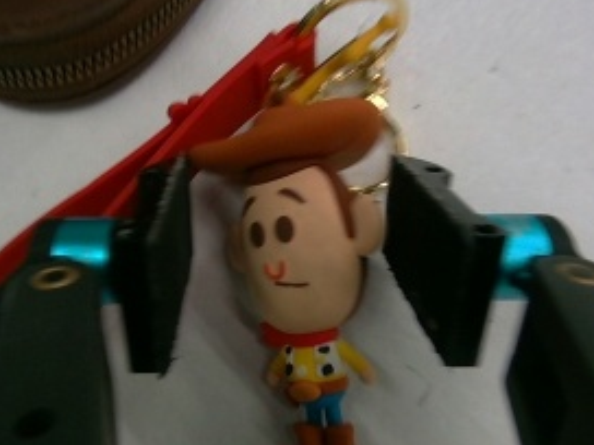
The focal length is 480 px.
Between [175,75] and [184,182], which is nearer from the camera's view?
[184,182]

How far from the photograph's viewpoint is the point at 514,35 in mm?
138

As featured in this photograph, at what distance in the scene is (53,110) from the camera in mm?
126

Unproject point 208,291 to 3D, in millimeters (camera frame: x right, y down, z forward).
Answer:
(-21, 16, 112)

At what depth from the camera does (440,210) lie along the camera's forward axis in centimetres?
8.2

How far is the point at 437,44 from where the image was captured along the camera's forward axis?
136 millimetres

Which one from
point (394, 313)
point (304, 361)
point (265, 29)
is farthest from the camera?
point (265, 29)

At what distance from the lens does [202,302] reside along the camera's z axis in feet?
0.364

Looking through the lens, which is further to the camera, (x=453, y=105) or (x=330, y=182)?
(x=453, y=105)

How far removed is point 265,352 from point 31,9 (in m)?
0.098

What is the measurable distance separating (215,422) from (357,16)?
0.378 feet

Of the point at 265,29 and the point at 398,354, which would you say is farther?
the point at 265,29

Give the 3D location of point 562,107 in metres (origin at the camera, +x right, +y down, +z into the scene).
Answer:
(0.069, -0.030, 0.130)

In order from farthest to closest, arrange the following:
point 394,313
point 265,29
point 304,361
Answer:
point 265,29 → point 394,313 → point 304,361

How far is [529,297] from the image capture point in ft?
0.242

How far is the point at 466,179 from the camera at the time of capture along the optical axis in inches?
4.81

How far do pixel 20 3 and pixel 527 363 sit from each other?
12.8 cm

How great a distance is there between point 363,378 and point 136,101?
3.63 inches

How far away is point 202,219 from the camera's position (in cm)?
11.3

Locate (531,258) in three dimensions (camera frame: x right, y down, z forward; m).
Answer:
(0.037, 0.006, 0.079)

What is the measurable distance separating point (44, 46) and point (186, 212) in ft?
0.195

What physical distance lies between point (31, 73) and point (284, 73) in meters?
0.065

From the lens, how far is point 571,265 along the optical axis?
74 mm
